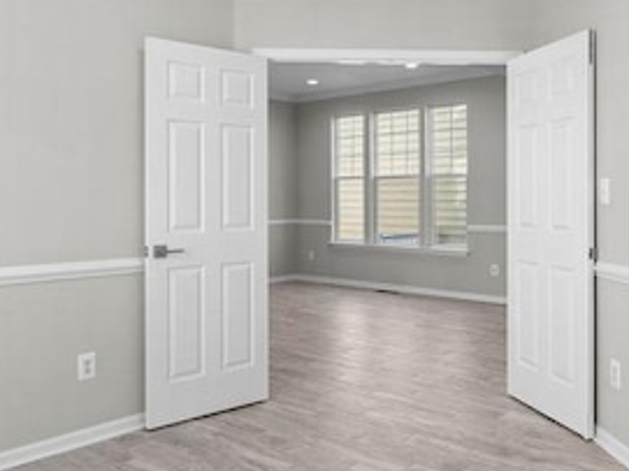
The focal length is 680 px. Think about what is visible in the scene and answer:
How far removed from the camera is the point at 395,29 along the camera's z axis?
164 inches

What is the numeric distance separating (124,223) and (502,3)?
8.66ft

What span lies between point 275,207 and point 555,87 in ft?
21.9

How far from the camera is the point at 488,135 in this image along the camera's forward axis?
804 centimetres

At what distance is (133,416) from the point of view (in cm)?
374

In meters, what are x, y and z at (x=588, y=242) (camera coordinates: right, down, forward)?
(1.43, 0.03, 3.50)

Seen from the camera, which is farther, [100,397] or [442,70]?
[442,70]

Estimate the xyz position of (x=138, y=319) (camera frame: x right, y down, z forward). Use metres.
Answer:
(-0.95, 0.45, 3.75)

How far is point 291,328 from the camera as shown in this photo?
6.64m

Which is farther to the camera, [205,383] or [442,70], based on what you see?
[442,70]

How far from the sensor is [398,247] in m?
9.05

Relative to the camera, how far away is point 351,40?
4169 millimetres

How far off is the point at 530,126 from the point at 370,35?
112cm

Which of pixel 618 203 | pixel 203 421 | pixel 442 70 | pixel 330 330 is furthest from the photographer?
pixel 442 70

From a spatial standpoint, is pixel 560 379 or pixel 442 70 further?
pixel 442 70

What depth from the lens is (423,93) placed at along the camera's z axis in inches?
341

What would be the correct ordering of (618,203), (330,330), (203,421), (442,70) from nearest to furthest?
(618,203), (203,421), (330,330), (442,70)

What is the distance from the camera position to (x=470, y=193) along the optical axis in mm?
8336

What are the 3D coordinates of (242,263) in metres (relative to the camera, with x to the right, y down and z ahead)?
(-0.43, 0.16, 4.10)

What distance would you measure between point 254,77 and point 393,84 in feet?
16.8

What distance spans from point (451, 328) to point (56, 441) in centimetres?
406

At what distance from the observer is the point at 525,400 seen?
4102 millimetres

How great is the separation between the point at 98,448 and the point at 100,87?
1842 millimetres
